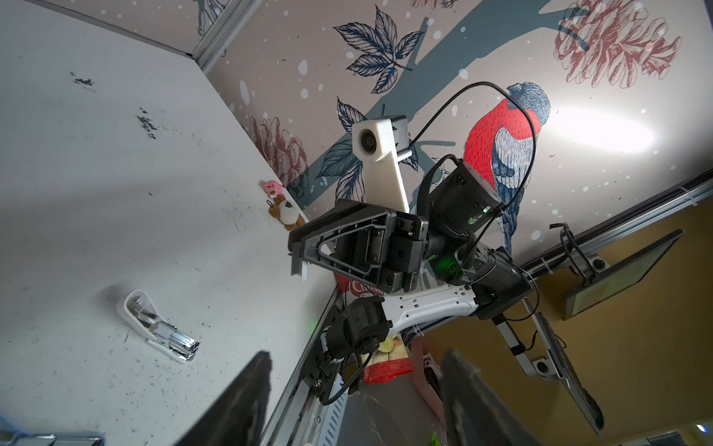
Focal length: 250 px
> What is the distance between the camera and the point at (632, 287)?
Somewhere near 0.725 meters.
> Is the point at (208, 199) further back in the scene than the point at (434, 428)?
No
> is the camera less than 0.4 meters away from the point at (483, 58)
No
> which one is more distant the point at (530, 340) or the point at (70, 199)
It's the point at (530, 340).
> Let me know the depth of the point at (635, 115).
Its depth is about 0.554 meters.
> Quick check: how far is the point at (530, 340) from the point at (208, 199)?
Somewhere around 0.916 meters.
